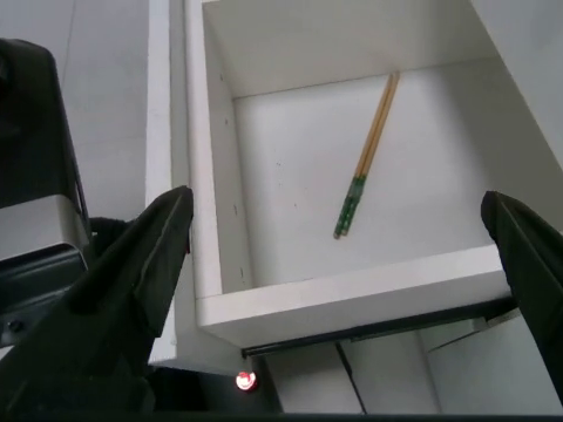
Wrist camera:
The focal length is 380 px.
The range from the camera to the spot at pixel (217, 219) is 28.1 cm.
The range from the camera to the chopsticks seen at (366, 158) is 43.5 cm.
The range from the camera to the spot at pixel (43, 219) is 33.4 cm.
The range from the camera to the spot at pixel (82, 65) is 111.7 cm.
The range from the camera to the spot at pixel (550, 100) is 19.6 cm.
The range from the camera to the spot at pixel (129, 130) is 98.5 cm.
